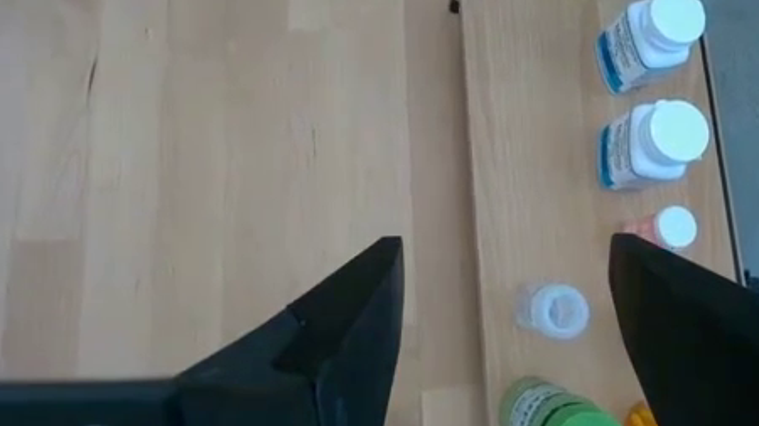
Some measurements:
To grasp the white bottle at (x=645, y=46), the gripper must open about 54 mm.
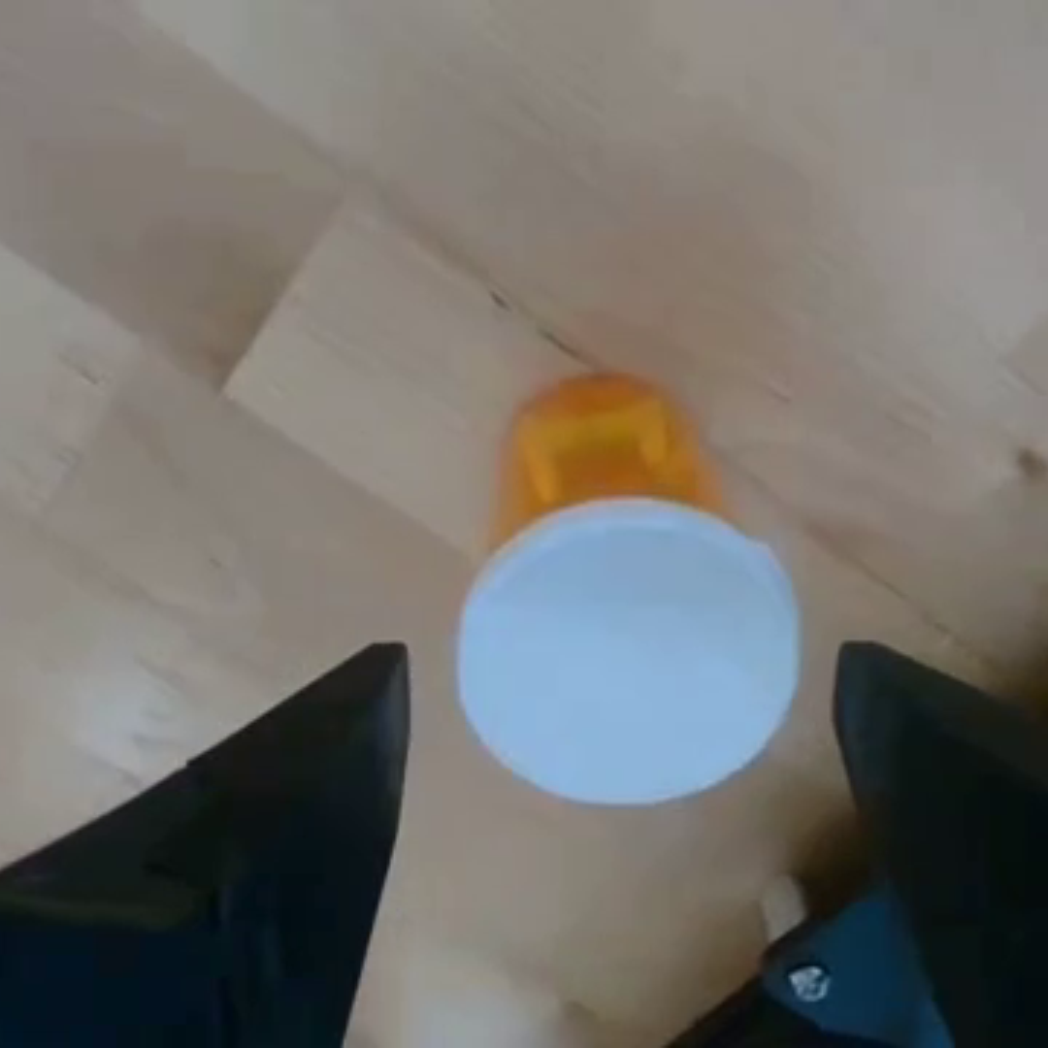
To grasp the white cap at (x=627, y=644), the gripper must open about 44 mm.
